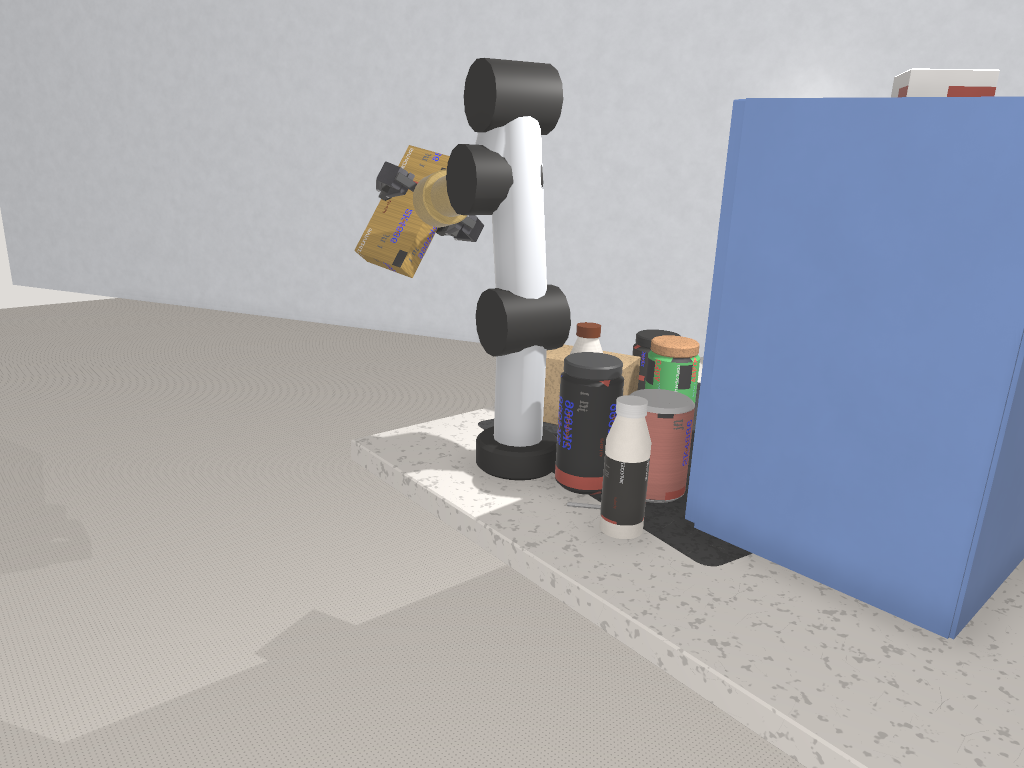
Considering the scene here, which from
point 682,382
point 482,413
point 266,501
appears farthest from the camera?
point 266,501

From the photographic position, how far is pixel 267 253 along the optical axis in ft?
13.80

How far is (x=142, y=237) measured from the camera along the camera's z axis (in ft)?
14.60

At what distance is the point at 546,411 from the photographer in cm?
107.1

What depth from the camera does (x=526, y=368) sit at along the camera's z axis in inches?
34.27

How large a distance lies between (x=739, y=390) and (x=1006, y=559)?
0.28 metres

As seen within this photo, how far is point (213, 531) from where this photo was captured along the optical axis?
2.02 meters

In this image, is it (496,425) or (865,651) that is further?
(496,425)

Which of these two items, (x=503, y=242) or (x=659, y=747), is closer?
(x=503, y=242)

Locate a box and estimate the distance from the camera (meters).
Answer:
[399, 221], 1.101 meters

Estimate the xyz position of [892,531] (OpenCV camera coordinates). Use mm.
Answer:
(318, 123, 650)

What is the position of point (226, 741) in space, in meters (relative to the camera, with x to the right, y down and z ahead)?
(-0.492, 0.616, 1.338)

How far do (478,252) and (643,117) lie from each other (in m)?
1.00

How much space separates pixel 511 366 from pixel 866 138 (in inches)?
16.54

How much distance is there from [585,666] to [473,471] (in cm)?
82.2

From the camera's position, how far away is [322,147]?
12.879 feet

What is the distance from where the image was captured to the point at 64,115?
4.39m

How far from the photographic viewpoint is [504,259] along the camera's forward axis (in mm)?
848
